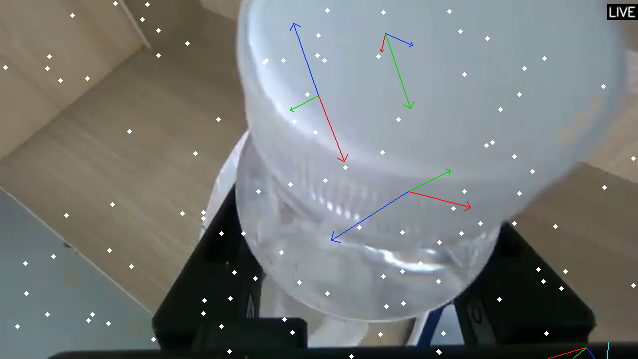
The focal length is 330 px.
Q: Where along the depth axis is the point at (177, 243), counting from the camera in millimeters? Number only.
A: 429
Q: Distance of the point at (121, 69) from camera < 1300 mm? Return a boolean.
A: true
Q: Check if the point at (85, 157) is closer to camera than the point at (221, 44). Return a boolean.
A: true
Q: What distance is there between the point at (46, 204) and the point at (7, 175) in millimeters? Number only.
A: 99
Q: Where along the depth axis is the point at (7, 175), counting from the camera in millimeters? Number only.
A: 495
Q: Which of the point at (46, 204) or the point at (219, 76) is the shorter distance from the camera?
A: point at (46, 204)
